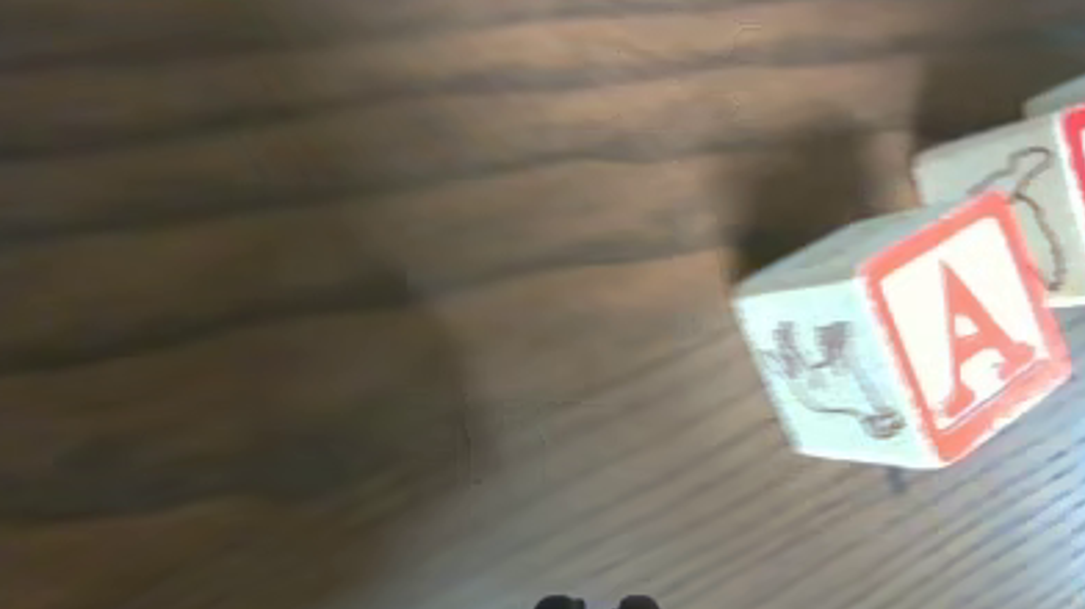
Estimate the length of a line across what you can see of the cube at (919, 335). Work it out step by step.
True size ≈ 4.2 cm
Edge pixels: (774, 400), (1040, 282)
Size in the image = √((1040 - 774)² + (400 - 282)²) = 291 px
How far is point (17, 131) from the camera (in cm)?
10.3
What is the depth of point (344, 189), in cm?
11.8
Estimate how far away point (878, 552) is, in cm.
15.1
